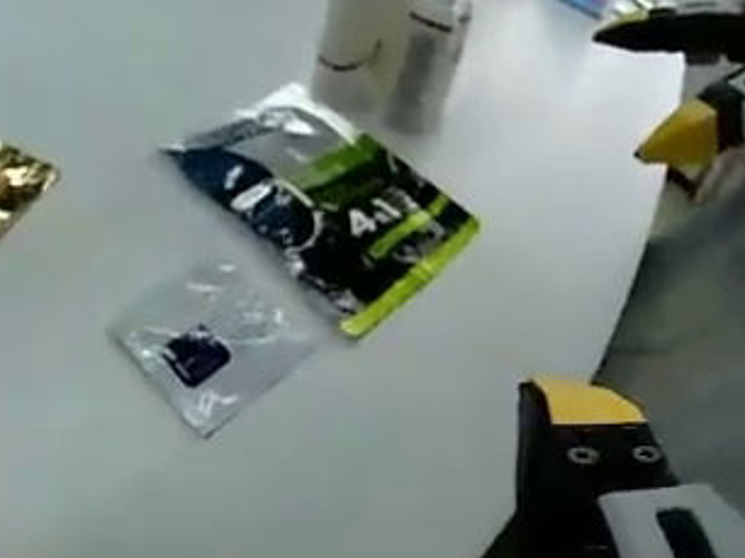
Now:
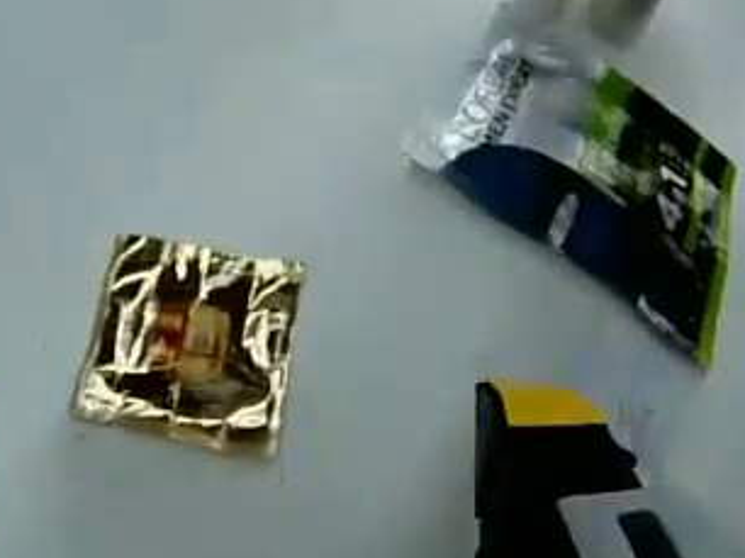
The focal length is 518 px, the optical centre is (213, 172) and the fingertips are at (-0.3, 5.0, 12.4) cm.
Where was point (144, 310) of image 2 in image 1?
out of view
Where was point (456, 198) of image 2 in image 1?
[175, 171]
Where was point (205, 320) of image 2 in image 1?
out of view
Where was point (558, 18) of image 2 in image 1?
[336, 99]
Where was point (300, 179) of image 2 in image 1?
[89, 139]
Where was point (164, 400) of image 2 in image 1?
out of view
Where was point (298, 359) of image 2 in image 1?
[35, 205]
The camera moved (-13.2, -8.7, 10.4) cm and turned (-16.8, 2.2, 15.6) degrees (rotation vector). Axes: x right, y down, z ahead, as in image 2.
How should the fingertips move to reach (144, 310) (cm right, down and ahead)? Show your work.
Match in image 1: out of view, so can't triangulate
Depth ≈ 16.0 cm
Right of the camera ≈ -2.2 cm
Down from the camera ≈ 4.4 cm
Offset = (right, down, depth) − fingertips = (-2.2, 4.4, 16.0) − (-0.3, 5.0, 12.4) = (-1.9, -0.6, 3.6) cm
If I closed now, would that point be between the fingertips? no
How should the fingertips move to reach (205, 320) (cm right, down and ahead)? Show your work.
Match in image 1: out of view, so can't triangulate
Depth ≈ 15.7 cm
Right of the camera = (x − centre x) × depth ÷ focal length = (205 − 213) × 15.7 ÷ 518 = -0.2 cm
Down from the camera = (y − centre y) × depth ÷ focal length = (320 − 172) × 15.7 ÷ 518 = 4.5 cm
Offset = (right, down, depth) − fingertips = (-0.2, 4.5, 15.7) − (-0.3, 5.0, 12.4) = (0.1, -0.5, 3.3) cm
If I closed now, would that point be between the fingertips? no
